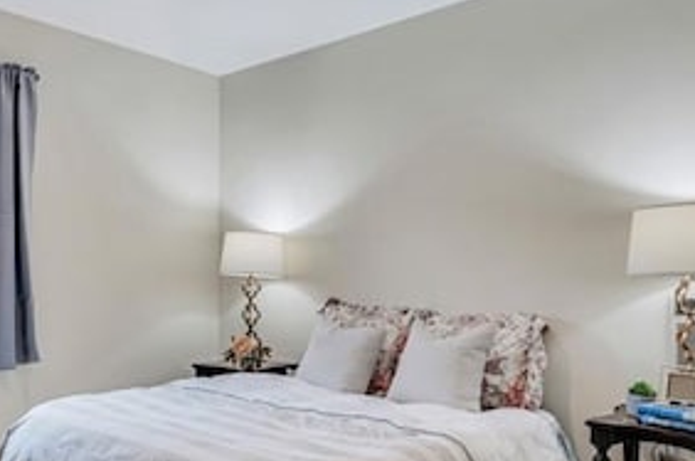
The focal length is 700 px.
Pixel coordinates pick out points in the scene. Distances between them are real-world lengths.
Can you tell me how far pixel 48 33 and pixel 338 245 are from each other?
215 cm

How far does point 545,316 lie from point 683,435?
0.91 meters

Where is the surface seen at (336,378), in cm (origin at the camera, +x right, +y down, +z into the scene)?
(-8, 75, 355)

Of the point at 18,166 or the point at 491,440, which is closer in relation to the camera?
the point at 491,440

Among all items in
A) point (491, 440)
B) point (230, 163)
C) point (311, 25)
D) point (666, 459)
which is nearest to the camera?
point (491, 440)

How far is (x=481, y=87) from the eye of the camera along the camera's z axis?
3.93 m

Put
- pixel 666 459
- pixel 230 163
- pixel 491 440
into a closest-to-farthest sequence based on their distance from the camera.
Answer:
pixel 491 440 < pixel 666 459 < pixel 230 163

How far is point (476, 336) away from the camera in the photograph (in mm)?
3366

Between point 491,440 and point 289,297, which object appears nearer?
point 491,440

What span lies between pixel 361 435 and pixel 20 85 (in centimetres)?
265

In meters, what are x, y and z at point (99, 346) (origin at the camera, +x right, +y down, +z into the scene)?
(-1.54, 0.72, 4.08)

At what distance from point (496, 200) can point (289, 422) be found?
1.77 metres

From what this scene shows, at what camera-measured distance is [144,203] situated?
4.43 meters

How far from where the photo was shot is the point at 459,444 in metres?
2.53

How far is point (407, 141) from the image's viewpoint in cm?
416

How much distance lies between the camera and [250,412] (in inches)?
109

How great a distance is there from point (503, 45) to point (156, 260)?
2393 millimetres

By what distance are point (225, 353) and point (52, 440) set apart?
7.79 ft

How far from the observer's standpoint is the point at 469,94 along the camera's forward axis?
3.97 metres

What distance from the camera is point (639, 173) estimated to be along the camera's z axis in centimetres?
348

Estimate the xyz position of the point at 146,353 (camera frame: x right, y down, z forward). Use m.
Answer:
(-1.33, 0.82, 4.40)

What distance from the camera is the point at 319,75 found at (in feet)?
15.0

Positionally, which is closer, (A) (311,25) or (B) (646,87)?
(B) (646,87)
